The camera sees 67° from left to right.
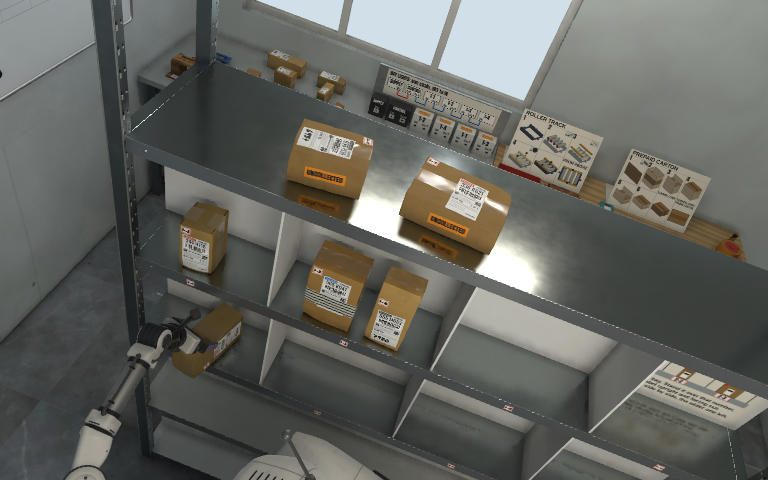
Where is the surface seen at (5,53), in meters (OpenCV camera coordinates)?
(-1.268, -0.625, 1.938)

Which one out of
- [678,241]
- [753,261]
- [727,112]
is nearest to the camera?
[678,241]

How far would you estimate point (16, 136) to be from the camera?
84.72 inches

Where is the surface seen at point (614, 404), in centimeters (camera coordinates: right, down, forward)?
(55.0, 39.3, 138.2)

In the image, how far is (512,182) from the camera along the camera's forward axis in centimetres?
147.3

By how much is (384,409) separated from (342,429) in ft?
1.431

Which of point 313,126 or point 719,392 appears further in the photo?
point 719,392

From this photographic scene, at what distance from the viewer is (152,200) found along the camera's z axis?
3.318 m

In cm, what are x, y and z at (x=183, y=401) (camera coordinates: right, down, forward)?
(-72.4, 58.3, 208.9)

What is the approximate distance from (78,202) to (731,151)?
10.317ft

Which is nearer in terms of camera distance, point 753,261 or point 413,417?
point 413,417

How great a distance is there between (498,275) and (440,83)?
2009 mm

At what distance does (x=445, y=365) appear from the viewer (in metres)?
1.501

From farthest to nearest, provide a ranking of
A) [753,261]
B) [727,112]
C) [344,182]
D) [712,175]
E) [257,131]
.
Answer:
[753,261]
[712,175]
[727,112]
[257,131]
[344,182]

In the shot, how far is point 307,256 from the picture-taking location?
1.605 metres

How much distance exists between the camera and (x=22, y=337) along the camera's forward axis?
8.425 ft

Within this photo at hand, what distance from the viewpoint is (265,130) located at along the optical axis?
1.372 m

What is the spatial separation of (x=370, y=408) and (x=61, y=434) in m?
1.391

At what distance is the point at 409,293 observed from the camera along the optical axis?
133.9 centimetres

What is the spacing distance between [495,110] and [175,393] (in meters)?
1.942

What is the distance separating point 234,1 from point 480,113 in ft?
4.658

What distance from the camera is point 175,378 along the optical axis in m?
2.142

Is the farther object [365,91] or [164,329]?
[365,91]
